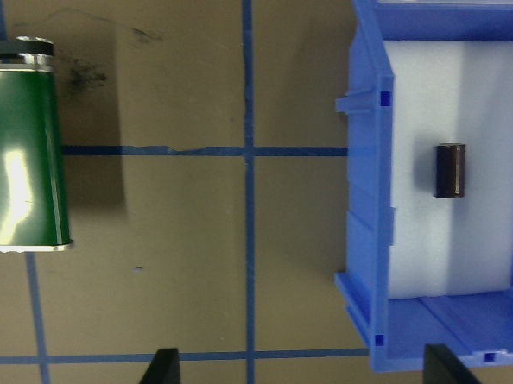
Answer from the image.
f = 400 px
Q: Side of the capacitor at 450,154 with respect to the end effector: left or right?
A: right
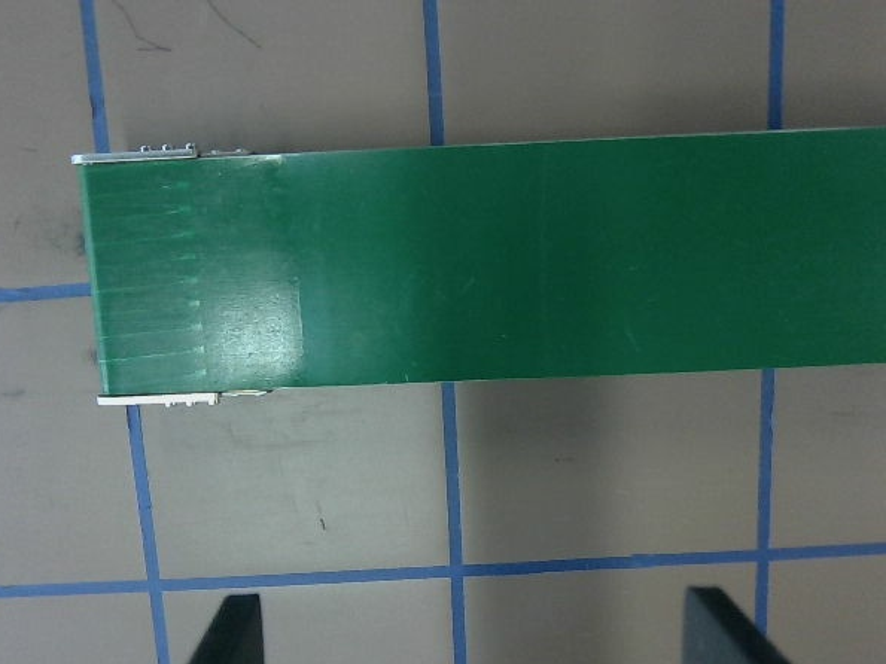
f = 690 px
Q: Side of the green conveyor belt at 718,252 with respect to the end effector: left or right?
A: right
